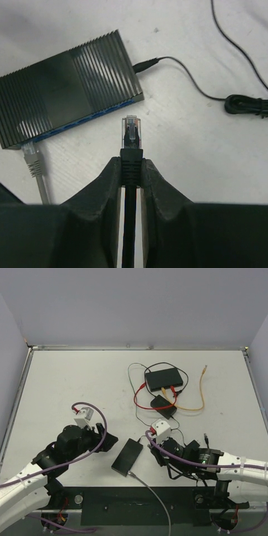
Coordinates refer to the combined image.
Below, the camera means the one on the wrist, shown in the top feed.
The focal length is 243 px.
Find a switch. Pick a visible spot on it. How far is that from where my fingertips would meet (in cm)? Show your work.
Where the fingertips would meet: pixel (131, 163), depth ≈ 14.9 cm
Switch: pixel (59, 84), depth ≈ 22.2 cm
Forward = object depth − fingertip depth = 22.2 − 14.9 = 7.3 cm
Right of the fingertips ≈ -6.7 cm
Down from the fingertips ≈ -6.4 cm
Straight-line distance = √(forward² + right² + down²) = √(7.3² + (-6.7)² + (-6.4)²) = 11.8 cm
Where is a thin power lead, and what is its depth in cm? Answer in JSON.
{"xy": [190, 75], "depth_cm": 24.4}
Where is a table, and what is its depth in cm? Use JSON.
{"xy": [236, 168], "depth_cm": 23.7}
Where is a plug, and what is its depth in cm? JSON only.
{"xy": [130, 131], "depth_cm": 14.6}
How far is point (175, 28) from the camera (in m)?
0.25
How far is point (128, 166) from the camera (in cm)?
13.8
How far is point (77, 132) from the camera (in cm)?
24.5
